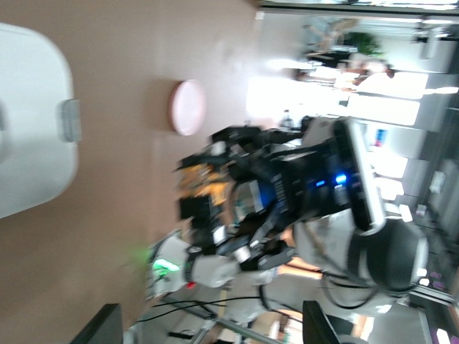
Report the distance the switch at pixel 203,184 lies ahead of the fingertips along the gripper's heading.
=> 17.0 cm
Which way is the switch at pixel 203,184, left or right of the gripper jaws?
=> left
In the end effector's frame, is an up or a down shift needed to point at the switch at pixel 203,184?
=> up
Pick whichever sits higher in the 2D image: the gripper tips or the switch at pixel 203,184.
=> the switch at pixel 203,184
